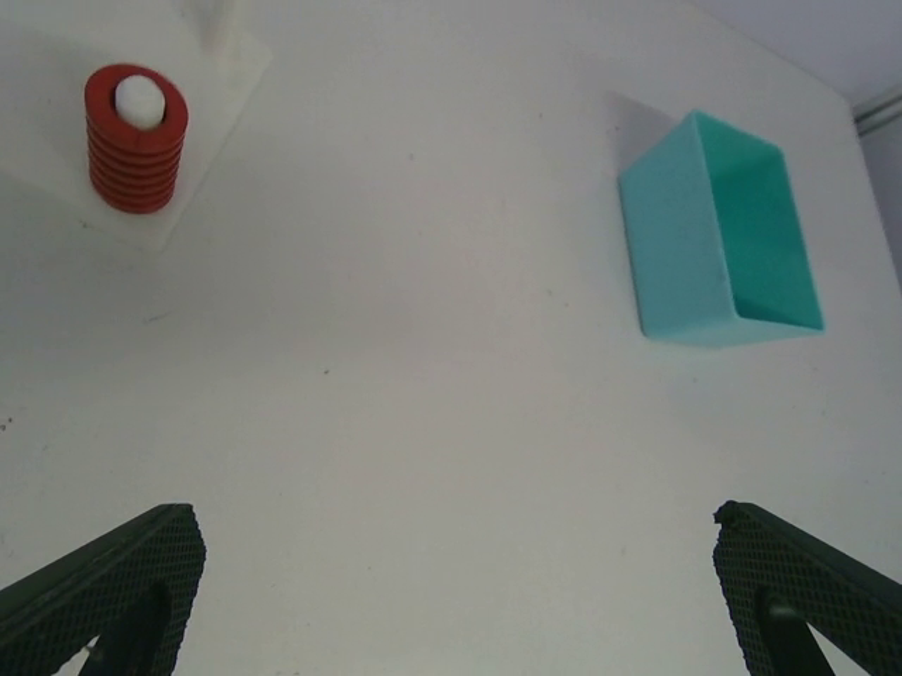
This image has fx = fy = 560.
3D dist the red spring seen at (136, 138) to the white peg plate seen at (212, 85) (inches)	4
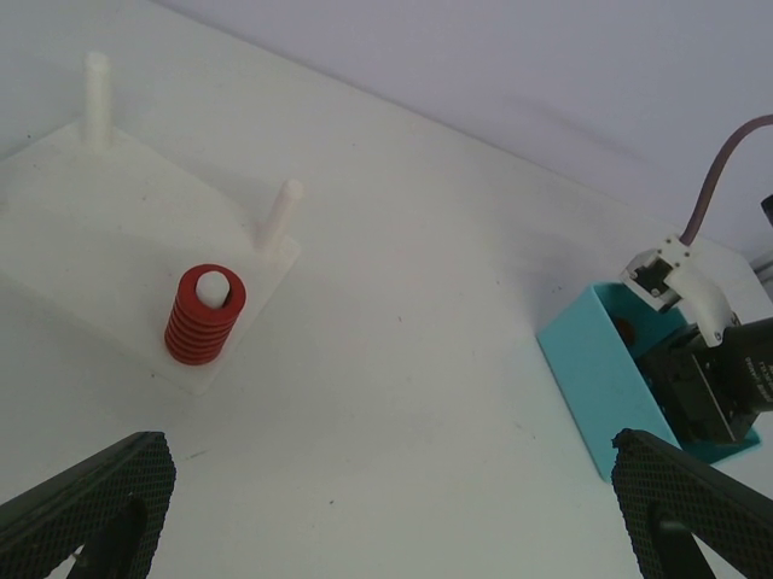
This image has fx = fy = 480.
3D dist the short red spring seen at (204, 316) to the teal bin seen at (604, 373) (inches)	11
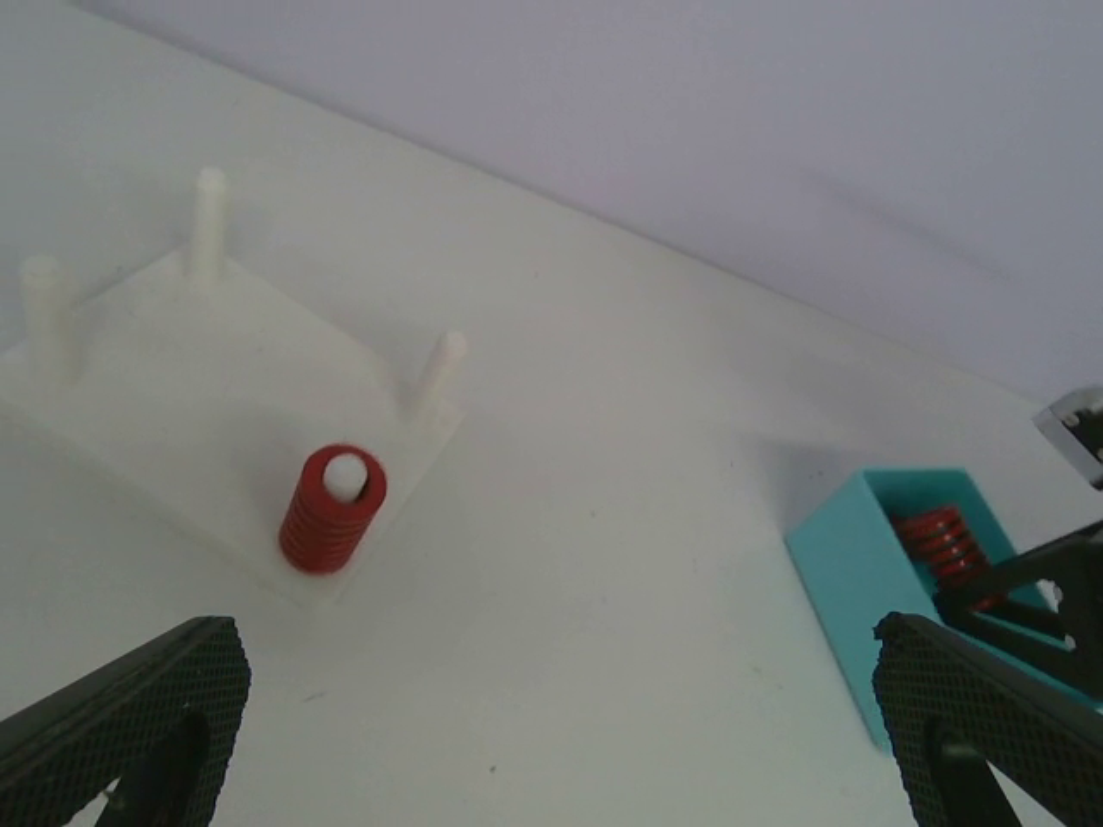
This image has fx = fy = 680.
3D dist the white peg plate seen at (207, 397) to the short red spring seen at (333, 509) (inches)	4
